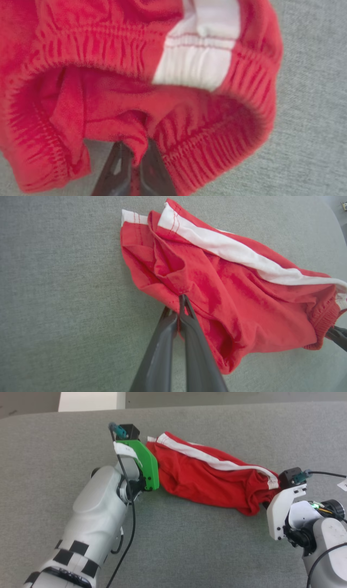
Give me the range from the camera to the elastic waistband at pixel (125, 49). Report lengths in centimeters. Format: JSON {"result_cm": 8.0}
Along the viewing direction, how far away is the point at (98, 113) in centimeters? Format: JSON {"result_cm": 9.4}
How much further from the camera does the point at (340, 50) appear to be than the point at (147, 3) in centimeters? Format: JSON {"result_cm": 5.2}
For the point at (149, 8) and the point at (338, 67), whose distance to the camera is larger? Format: JSON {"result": "point at (338, 67)"}
